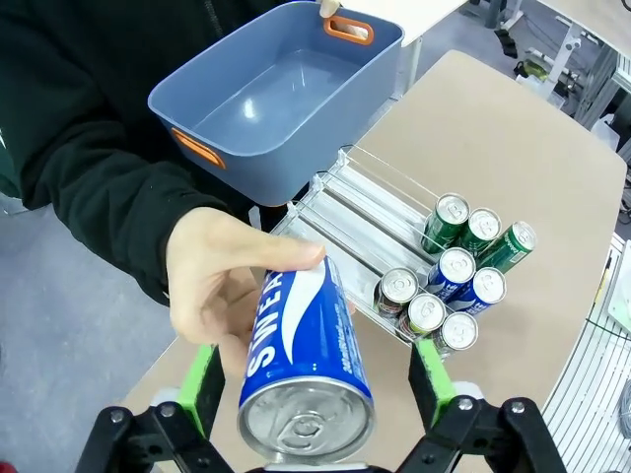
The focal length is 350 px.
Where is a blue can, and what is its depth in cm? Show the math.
Location: (455, 270)
Endpoints: (437, 261), (462, 286)
Span in the image = sqrt((462 - 437)**2 + (286 - 261)**2) = 35 px
Real span ~ 4.8 cm
Distance = focal length * real span / span in the image = 350 * 4.8 / 35 = 48.0 cm
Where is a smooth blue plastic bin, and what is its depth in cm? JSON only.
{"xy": [261, 108], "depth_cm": 44.5}
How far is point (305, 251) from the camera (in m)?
0.201
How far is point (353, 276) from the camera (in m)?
0.604
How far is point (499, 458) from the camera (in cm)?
8.7
